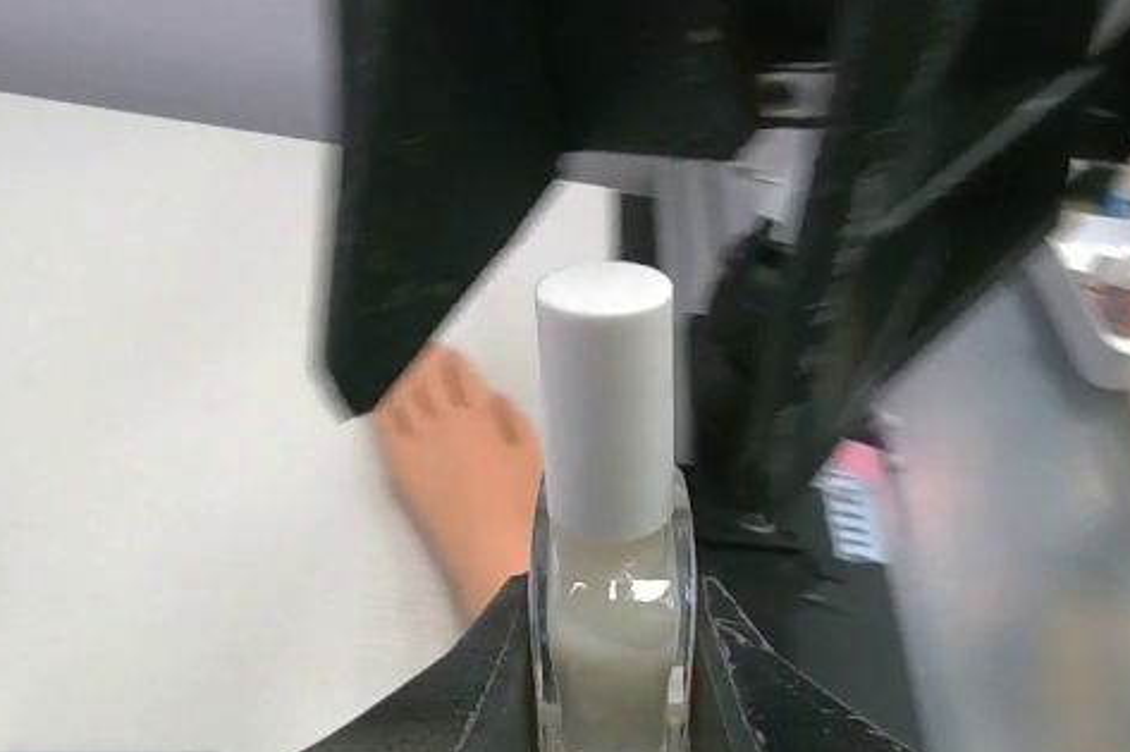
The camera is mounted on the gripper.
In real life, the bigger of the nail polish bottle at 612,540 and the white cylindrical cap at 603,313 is the nail polish bottle.
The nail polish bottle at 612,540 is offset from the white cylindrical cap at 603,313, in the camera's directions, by 0.1 centimetres right, 2.5 centimetres down and 1.8 centimetres forward.
